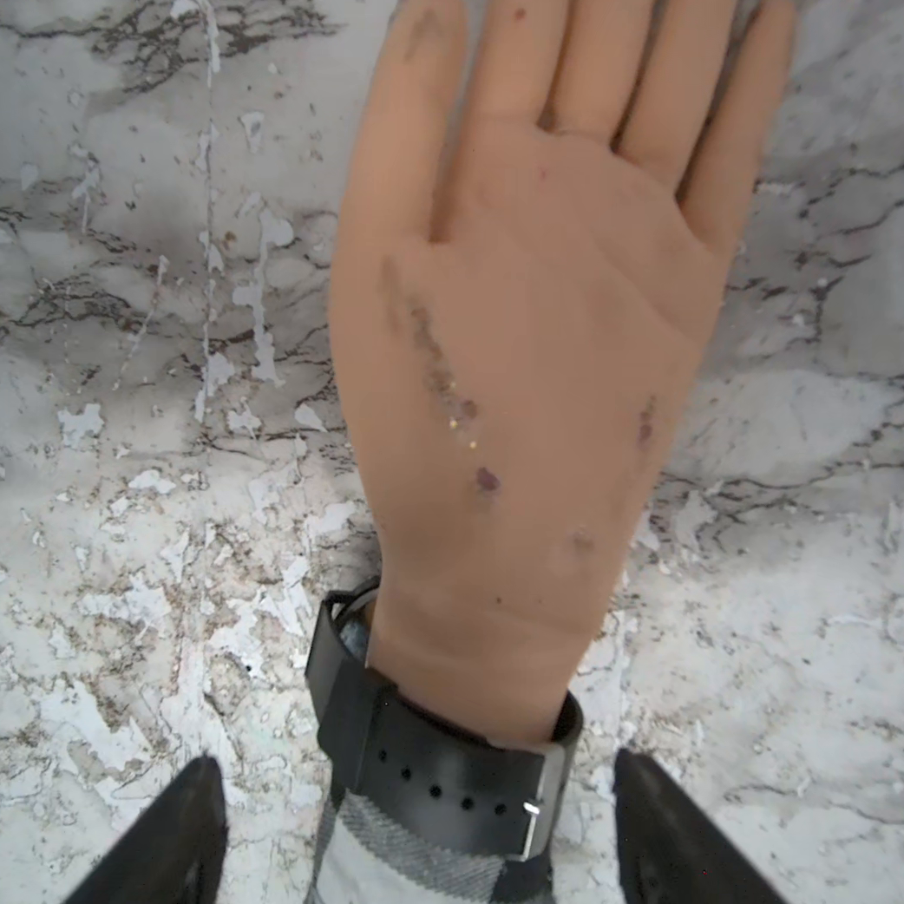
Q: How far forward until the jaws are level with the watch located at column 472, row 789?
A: 1.1 cm in the pointing direction.
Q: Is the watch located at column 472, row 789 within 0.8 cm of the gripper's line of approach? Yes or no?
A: no
